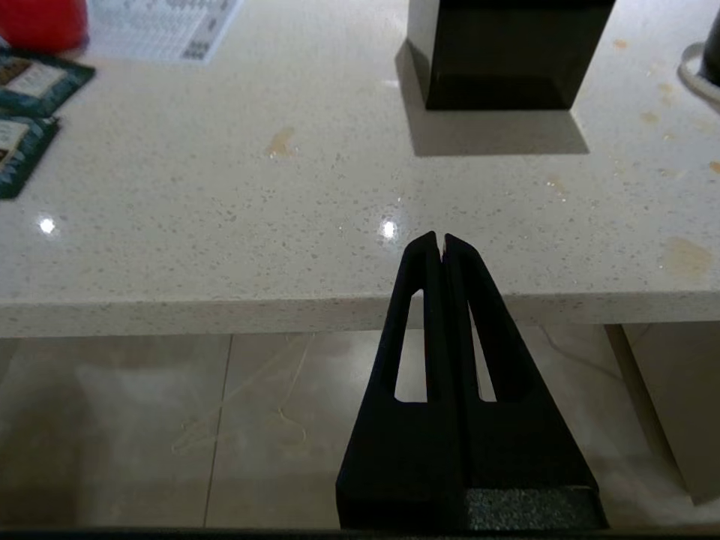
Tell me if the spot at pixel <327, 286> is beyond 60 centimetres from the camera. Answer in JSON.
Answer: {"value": false}
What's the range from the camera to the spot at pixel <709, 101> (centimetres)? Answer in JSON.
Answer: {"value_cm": 43.1}
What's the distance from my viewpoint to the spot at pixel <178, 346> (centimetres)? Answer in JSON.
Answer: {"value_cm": 120.1}
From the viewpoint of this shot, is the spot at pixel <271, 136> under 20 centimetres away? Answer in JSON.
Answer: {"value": false}
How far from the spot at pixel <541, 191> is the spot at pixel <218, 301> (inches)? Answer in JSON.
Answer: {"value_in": 9.4}
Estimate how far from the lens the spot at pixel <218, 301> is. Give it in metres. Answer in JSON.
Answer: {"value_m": 0.300}
